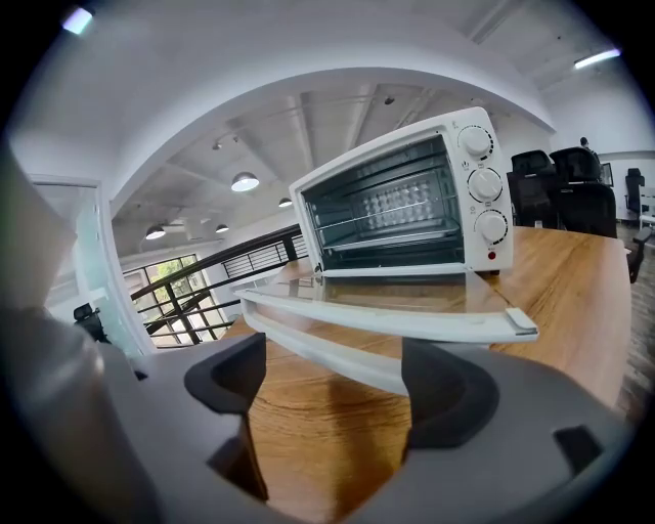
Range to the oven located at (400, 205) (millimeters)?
447 millimeters
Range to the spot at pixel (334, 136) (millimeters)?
3896 millimeters
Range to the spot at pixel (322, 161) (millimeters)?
5173 millimeters
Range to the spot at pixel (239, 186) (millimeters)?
2386 millimeters
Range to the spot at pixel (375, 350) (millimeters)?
153 millimeters
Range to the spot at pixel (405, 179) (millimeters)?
400 millimeters
